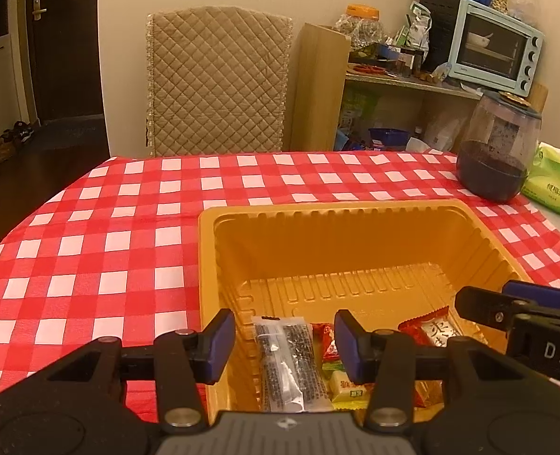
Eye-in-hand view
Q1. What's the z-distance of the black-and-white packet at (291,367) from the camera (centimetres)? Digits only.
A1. 23.2

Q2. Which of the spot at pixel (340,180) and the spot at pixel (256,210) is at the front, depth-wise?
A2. spot at pixel (256,210)

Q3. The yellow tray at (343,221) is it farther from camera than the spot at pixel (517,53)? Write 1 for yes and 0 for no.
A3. 0

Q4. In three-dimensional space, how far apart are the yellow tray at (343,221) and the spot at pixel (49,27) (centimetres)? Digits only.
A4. 309.4

